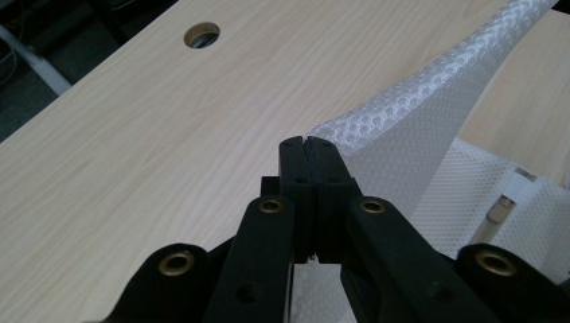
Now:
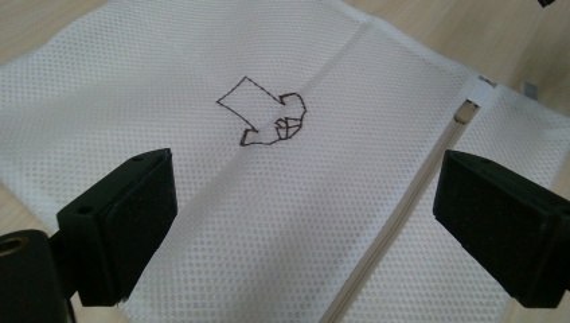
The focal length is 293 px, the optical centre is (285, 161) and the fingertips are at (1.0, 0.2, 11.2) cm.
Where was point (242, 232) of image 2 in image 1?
out of view
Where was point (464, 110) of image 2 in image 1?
[498, 209]
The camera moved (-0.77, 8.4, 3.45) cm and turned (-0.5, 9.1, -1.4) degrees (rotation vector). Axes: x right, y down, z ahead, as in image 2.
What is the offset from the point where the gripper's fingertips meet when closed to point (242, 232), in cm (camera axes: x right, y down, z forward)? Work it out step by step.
Match in image 1: out of view, so can't triangulate
Depth ≈ 18.7 cm
Right of the camera = (x − centre x) × depth / focal length = (242 − 285) × 18.7 / 293 = -2.7 cm
Down from the camera = (y − centre y) × depth / focal length = (232 − 161) × 18.7 / 293 = 4.5 cm
From the fingertips = (right, down, depth) − fingertips = (-2.7, 4.5, 18.7) − (1.0, 0.2, 11.2) = (-3.7, 4.3, 7.5) cm
If I closed now, would that point be between the fingertips? no
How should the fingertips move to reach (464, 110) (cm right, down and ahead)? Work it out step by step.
Match in image 1: (498, 209)
Lens distortion: small
Without the rotation = (498, 209) rotated by (0.5, -9.1, 1.4) degrees = (432, 206)
Shift in y = 206 − 110 = 96 px
Pixels from centre = 206 − 161 = 45 px
Depth = (focal length × move down − pixels from centre × move ahead) / shift = (293 × 8.4 − 45 × 3.45) / 96 = (2461.2 − 155.25) / 96 = 2305.95 / 96 = 24.0 cm
Right of the camera ≈ 14.9 cm
Down from the camera ≈ -4.2 cm
From the fingertips = (right, down, depth) − fingertips = (14.9, -4.2, 24.0) − (1.0, 0.2, 11.2) = (13.9, -4.4, 12.8) cm
If I closed now, would that point be between the fingertips? no
